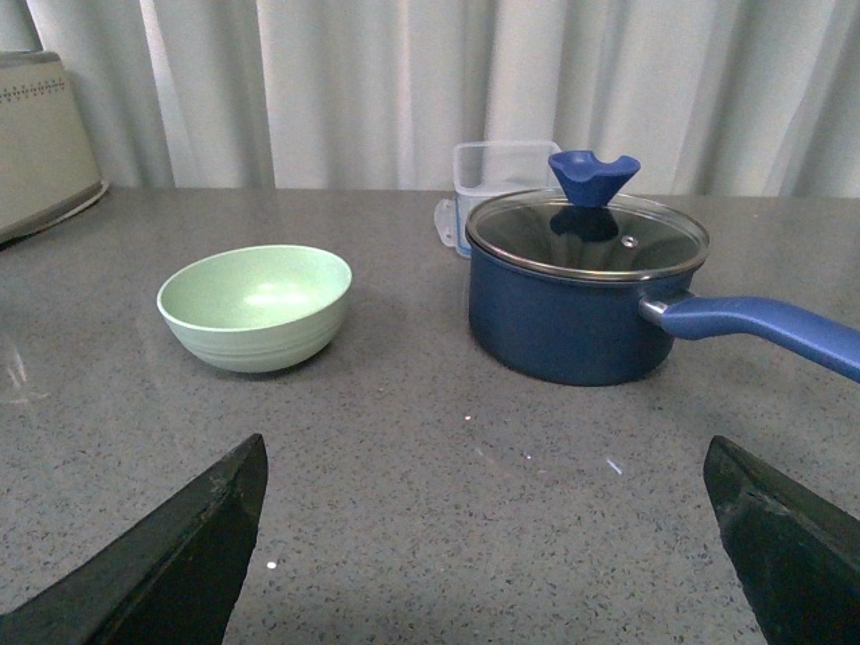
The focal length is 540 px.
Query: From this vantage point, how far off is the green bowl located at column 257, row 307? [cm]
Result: 42.8
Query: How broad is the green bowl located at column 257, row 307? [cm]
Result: 12.0
